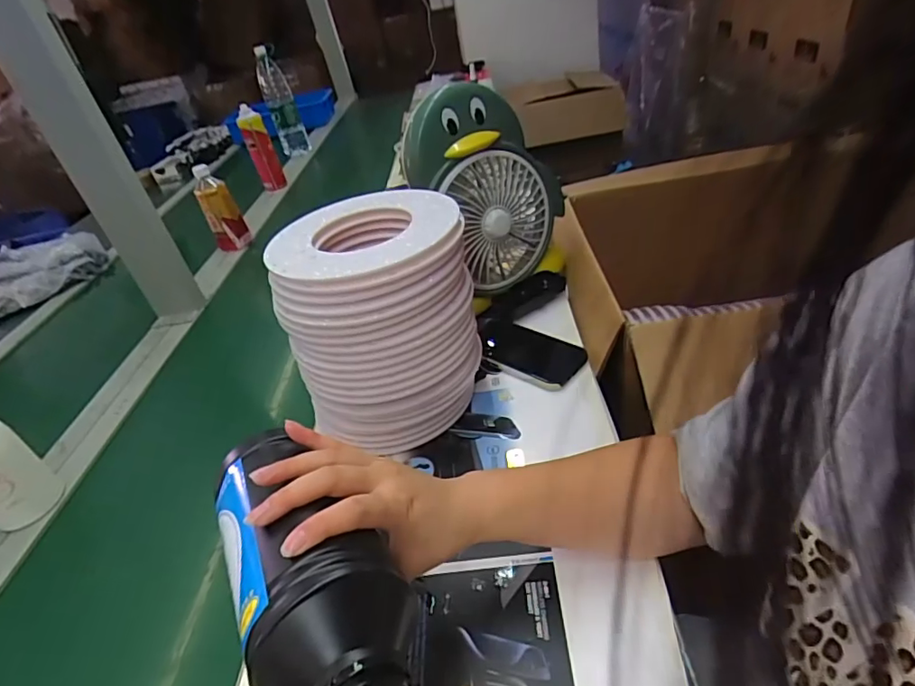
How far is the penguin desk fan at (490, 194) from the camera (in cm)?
73.8
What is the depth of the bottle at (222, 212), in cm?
115.5
